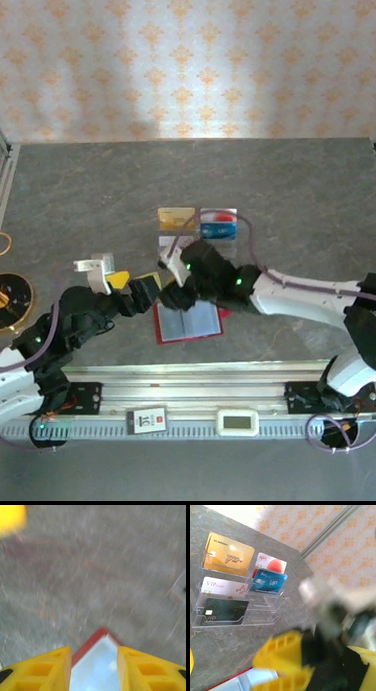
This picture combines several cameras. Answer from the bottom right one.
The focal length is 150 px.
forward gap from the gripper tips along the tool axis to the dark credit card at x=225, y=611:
0.169 meters.
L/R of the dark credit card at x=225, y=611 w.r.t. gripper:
Left.
